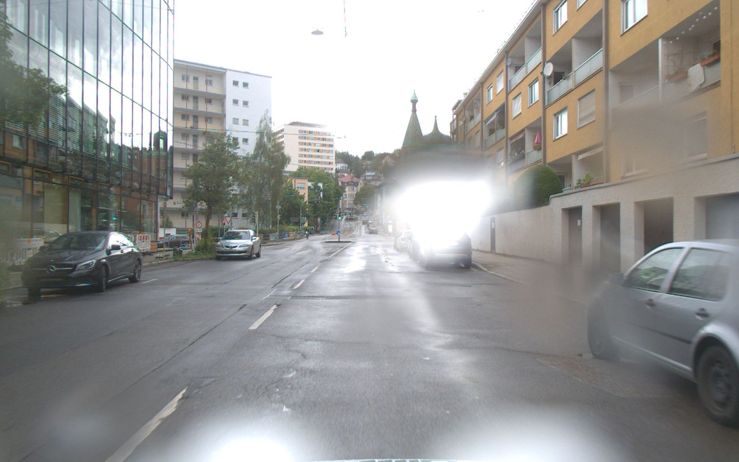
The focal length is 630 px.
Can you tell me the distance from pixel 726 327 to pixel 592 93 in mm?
26159

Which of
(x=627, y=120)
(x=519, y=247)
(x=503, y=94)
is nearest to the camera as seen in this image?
(x=627, y=120)

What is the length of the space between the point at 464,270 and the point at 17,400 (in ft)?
64.3

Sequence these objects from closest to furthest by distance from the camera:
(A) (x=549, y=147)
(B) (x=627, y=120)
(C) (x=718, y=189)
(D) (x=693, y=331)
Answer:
(D) (x=693, y=331)
(C) (x=718, y=189)
(B) (x=627, y=120)
(A) (x=549, y=147)

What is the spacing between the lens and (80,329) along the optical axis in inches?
392

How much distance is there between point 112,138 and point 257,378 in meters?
23.6

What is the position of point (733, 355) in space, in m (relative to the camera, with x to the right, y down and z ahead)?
(2.93, 0.95, 5.01)

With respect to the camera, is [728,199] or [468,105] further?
[468,105]

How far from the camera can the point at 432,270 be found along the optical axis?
24075 millimetres

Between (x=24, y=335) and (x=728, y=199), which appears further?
(x=728, y=199)

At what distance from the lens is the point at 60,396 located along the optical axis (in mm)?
6116

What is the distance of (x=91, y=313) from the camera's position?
38.7 feet

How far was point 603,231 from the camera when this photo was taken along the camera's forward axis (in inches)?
777

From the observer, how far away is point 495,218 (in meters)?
35.2

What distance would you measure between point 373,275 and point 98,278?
8324 millimetres

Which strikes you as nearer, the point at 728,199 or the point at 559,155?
the point at 728,199

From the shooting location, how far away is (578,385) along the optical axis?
653cm

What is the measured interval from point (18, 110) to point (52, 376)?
6.70m

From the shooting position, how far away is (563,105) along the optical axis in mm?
33152

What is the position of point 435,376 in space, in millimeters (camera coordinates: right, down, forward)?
(740, 1538, 6968)

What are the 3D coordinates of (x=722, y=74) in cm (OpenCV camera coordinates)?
(1035, -438, 1821)

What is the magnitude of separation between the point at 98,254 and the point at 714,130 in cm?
1801

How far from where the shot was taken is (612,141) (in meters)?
26.7
